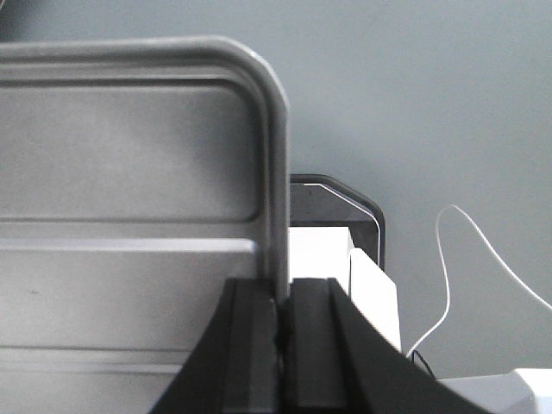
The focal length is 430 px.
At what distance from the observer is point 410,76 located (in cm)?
89.9

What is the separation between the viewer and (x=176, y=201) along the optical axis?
11.2cm

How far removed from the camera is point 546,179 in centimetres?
91.9

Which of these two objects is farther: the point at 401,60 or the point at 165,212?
the point at 401,60

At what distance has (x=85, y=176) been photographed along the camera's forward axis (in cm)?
11.1

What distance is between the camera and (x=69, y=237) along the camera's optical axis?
4.67 inches

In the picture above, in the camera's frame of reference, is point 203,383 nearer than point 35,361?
Yes

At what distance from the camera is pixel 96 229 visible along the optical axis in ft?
0.38

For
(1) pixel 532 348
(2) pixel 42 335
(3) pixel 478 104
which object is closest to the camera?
(2) pixel 42 335

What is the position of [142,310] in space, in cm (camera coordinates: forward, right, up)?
(12.1, -3.8, -3.4)

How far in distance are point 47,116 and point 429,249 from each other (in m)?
1.20

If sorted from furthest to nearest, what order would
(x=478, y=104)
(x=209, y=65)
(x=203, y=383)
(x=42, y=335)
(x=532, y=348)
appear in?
(x=532, y=348), (x=478, y=104), (x=42, y=335), (x=209, y=65), (x=203, y=383)

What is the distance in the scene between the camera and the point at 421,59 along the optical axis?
89.3 cm

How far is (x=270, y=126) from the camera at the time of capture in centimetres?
10.8

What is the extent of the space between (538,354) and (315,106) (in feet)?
2.96

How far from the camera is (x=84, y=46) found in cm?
10.2

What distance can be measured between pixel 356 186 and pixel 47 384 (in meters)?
1.15

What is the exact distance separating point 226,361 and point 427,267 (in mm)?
1252

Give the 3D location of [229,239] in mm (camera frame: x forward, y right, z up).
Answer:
(116, -12, -13)

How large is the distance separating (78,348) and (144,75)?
86mm

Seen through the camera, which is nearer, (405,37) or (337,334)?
(337,334)

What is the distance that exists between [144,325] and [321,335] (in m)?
0.06

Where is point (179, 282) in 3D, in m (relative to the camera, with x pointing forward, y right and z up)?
(0.117, -0.026, -0.025)
